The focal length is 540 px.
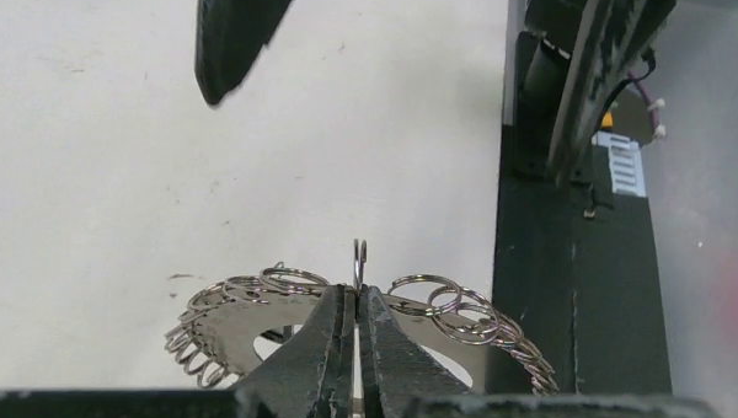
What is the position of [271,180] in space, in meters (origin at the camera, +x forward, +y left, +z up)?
(0.461, 0.084, 0.025)

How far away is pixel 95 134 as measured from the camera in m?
0.476

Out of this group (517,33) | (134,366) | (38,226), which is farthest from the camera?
(517,33)

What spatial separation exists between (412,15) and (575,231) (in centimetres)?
30.3

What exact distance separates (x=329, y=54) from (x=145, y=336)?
32.5 cm

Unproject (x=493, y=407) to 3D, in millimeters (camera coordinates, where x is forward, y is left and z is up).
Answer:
(33, -8, -12)

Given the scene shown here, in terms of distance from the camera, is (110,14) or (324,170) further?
(110,14)

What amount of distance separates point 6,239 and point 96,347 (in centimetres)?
12.6

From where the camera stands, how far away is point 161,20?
0.567 metres

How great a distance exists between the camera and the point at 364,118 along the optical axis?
19.94 inches

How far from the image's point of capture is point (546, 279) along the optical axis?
1.368ft

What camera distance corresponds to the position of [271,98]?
51.2 cm

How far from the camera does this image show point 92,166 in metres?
0.456

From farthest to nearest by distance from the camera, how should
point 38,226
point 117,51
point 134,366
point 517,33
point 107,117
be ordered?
point 517,33 → point 117,51 → point 107,117 → point 38,226 → point 134,366

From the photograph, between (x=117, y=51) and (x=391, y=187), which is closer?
(x=391, y=187)

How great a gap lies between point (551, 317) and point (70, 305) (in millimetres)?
358

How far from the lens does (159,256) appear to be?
413 millimetres

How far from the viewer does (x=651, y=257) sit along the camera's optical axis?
0.432m

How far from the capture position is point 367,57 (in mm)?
553

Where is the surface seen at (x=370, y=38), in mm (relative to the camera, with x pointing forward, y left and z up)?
(570, -1, 179)

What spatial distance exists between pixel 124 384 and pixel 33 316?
0.091 meters

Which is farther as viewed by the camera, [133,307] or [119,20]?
[119,20]

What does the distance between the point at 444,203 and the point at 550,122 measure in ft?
0.448
